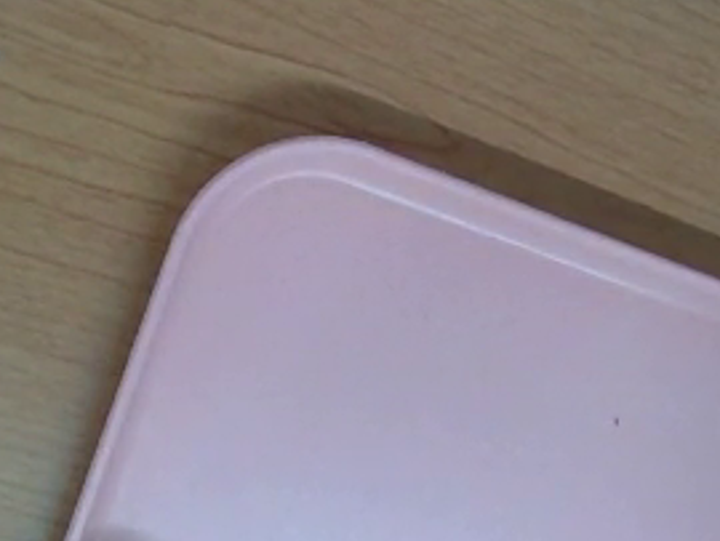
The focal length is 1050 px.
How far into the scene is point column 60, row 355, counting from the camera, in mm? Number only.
237
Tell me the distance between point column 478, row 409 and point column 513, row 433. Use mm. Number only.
12
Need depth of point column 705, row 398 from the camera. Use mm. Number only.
276
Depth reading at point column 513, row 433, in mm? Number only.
265
